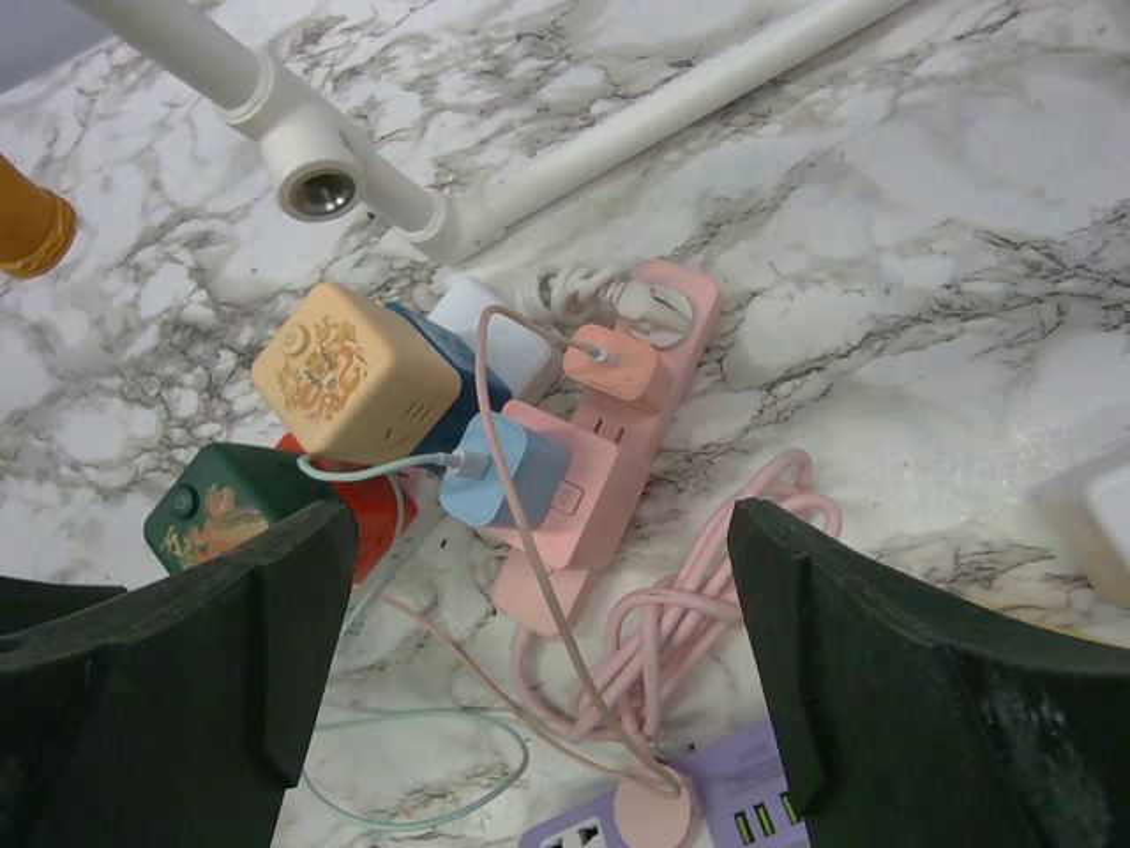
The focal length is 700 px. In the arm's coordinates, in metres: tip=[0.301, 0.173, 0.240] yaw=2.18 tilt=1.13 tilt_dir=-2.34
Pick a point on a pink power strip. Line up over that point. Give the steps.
Pink power strip: pixel (629, 424)
Spot straight below the gripper: (702, 553)
Error right in the image ~ -0.037 m
Error up in the image ~ 0.065 m
Image right, in the arm's axes = (cos(yaw), sin(yaw)) = (cos(2.18), sin(2.18)) = (-0.572, 0.820)
Image up, in the arm's axes = (-sin(yaw), cos(yaw)) = (-0.820, -0.572)
Move = error right * image right + error up * image up = -0.037 * (-0.572, 0.820) + 0.065 * (-0.820, -0.572) = (-0.032, -0.068) m
New position = tip + move = (0.301, 0.173) + (-0.032, -0.068) = (0.269, 0.105) m
Length of the move = sqrt((-0.032)**2 + (-0.068)**2) = 0.075 m
Lined up before moving (within 0.02 m)? 0.075 >= 0.02, so no
